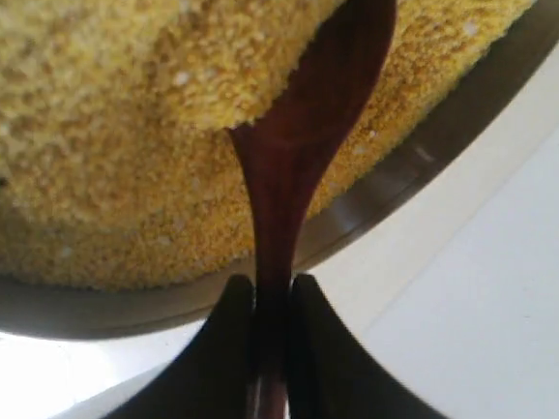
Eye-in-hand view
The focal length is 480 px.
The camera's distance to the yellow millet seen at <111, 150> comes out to 0.083m.
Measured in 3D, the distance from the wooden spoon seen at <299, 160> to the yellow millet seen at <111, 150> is 0.036m.
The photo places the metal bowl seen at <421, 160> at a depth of 0.152m.
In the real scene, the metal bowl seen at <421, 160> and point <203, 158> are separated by 0.078m, point to point.
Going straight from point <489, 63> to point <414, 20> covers 0.035m.
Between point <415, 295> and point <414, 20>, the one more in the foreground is point <414, 20>.
